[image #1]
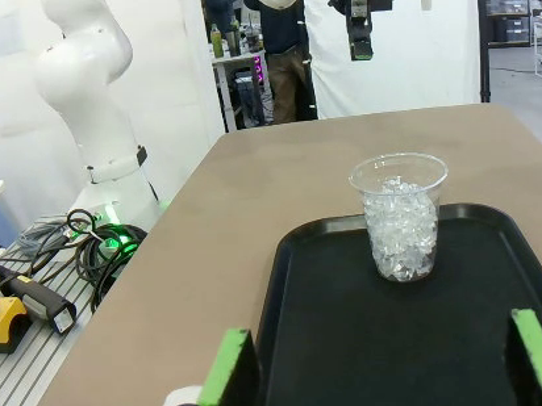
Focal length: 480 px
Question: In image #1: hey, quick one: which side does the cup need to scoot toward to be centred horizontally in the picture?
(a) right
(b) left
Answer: b

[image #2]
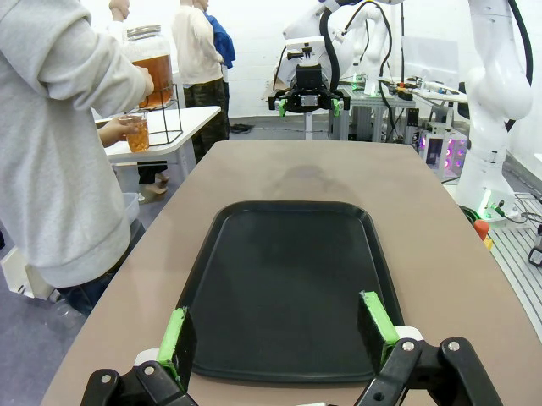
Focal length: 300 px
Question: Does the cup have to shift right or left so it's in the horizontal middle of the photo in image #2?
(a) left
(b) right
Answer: b

